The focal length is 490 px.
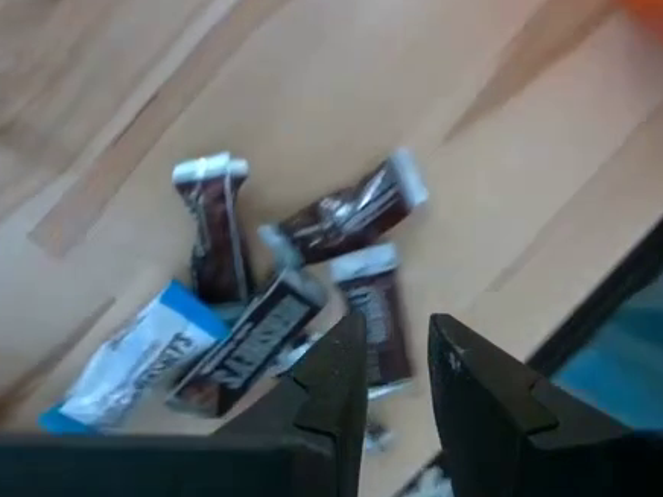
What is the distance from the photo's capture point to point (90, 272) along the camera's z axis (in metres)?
0.218

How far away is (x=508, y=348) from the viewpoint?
0.874 ft

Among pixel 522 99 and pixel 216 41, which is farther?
pixel 522 99

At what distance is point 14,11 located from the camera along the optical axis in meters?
0.189

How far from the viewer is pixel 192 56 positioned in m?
0.203

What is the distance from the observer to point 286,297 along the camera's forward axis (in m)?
0.223

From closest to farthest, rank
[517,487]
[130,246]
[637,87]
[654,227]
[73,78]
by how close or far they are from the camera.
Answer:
1. [517,487]
2. [73,78]
3. [130,246]
4. [637,87]
5. [654,227]

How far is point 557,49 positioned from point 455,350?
0.202m

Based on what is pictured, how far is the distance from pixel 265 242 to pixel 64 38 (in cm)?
11.1

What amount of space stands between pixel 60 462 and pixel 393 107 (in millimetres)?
208

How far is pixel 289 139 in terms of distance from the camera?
218mm

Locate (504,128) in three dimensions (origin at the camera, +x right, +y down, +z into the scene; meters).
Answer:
(0.084, -0.058, 0.234)

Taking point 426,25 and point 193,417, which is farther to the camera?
point 193,417

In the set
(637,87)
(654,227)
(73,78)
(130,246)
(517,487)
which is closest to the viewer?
(517,487)

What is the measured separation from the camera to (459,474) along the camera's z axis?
80 mm

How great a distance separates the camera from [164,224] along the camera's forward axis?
8.57 inches

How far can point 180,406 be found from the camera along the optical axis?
23.1cm

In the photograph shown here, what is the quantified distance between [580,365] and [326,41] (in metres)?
0.224

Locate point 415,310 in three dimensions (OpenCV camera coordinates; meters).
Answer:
(0.043, 0.032, 0.250)

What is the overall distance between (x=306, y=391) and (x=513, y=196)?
20.4cm

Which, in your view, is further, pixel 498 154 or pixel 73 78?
pixel 498 154

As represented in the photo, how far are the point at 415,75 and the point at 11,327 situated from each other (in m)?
0.209

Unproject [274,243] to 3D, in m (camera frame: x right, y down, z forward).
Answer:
(-0.025, -0.002, 0.224)
